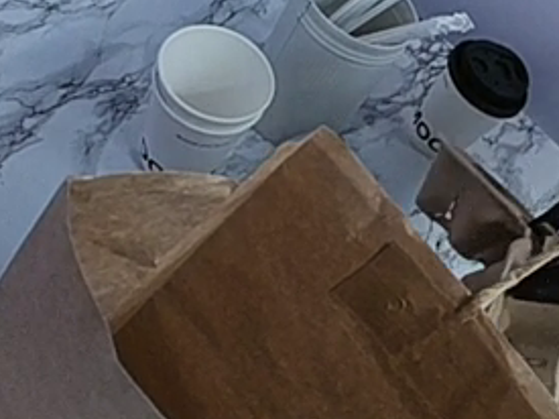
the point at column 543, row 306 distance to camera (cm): 40
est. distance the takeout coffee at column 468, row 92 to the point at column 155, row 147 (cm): 29
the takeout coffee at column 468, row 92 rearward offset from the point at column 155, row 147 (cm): 8
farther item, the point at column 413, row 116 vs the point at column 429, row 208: point at column 413, row 116
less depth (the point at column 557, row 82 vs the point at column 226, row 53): point at column 226, row 53
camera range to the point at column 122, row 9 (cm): 65
